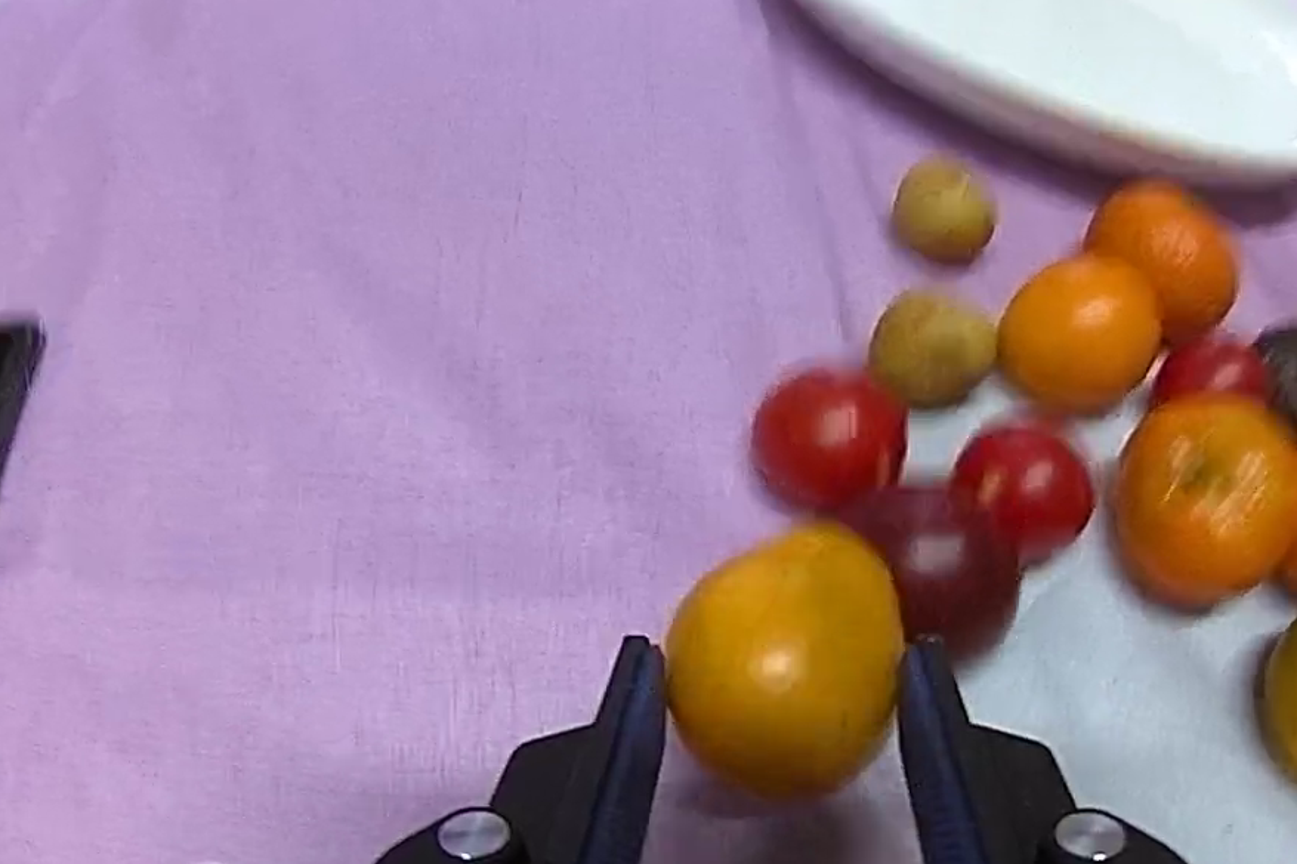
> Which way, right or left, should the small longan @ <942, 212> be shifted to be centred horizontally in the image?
left
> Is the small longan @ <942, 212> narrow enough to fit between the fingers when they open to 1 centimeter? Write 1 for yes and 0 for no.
0
